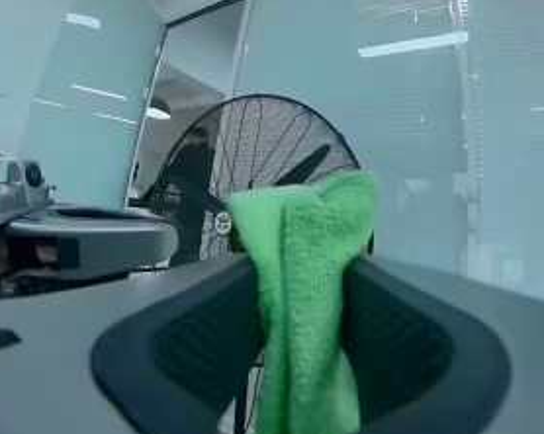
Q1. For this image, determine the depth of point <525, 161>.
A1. approximately 70.6 cm

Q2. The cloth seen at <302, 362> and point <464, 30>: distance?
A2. approximately 117.1 cm

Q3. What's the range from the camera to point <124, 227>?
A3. approximately 16.3 cm

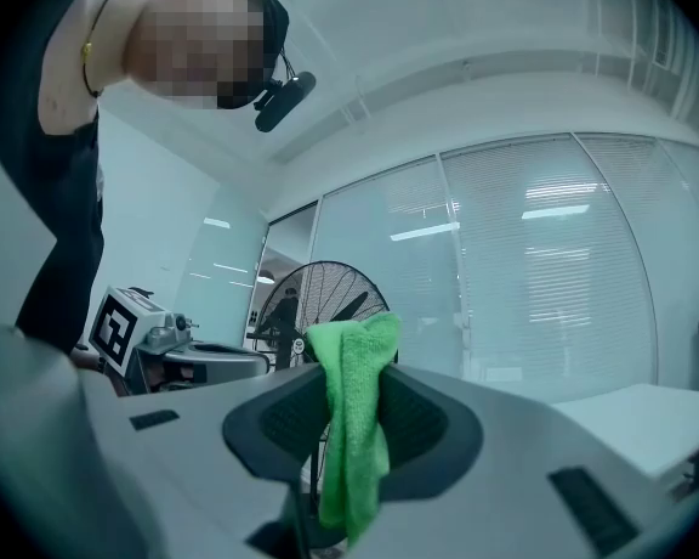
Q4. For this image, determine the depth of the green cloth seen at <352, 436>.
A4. approximately 8.4 cm

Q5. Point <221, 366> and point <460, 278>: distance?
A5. approximately 96.5 cm

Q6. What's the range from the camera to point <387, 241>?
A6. approximately 113.9 cm

